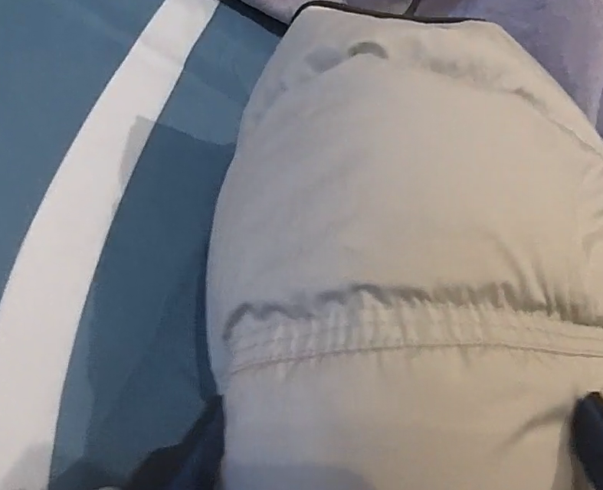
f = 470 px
how far away is the folded beige puffer jacket @ [435, 255] from the camera in this shot 9.9 cm
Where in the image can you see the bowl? not in this picture
